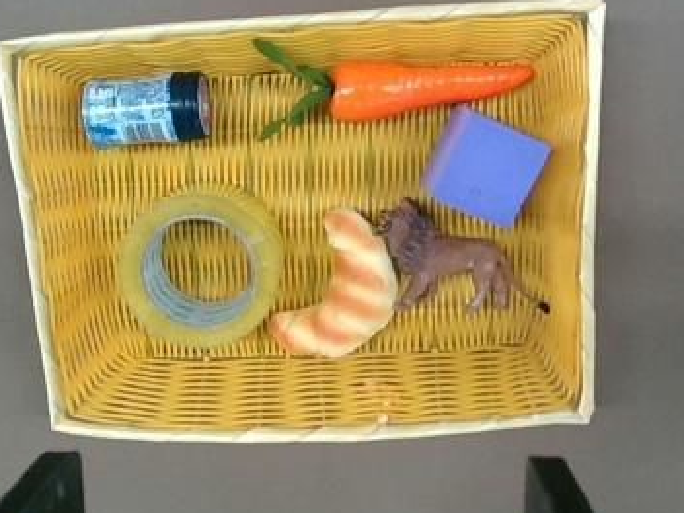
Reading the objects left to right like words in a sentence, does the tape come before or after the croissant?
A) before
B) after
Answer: A) before
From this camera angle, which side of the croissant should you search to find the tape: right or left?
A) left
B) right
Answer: A) left
